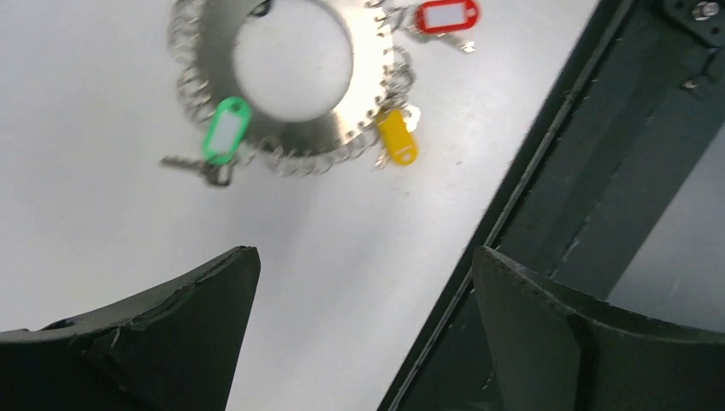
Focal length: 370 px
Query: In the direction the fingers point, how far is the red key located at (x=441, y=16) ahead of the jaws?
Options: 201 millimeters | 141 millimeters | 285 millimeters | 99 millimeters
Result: 201 millimeters
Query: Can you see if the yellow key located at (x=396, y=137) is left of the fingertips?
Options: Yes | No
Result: No
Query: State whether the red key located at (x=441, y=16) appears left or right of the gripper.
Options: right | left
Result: right
